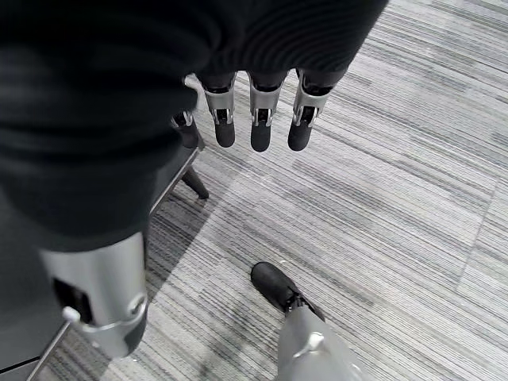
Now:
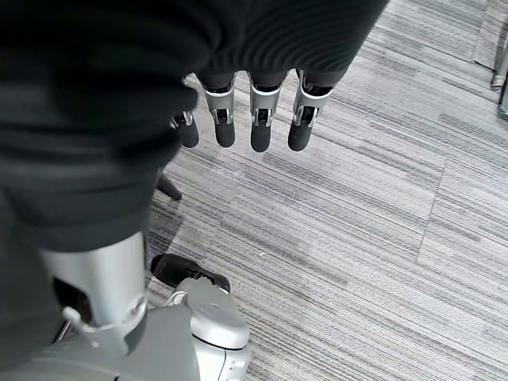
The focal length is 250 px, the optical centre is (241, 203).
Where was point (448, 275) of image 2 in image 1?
[492, 310]
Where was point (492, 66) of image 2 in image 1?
out of view
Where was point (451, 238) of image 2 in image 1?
[498, 269]
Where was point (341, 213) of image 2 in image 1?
[372, 229]
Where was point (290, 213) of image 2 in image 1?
[316, 223]
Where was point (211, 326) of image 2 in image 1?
moved
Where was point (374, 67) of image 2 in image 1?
[419, 81]
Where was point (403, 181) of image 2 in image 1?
[446, 201]
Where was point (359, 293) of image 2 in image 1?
[386, 317]
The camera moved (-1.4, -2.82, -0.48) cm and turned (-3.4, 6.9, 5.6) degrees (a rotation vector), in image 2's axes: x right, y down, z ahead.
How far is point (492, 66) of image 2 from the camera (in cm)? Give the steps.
In image 1: out of view, so can't triangulate
Depth ≈ 70.5 cm
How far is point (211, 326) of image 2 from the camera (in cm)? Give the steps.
In image 1: it moved, so can't triangulate
Depth ≈ 28.5 cm
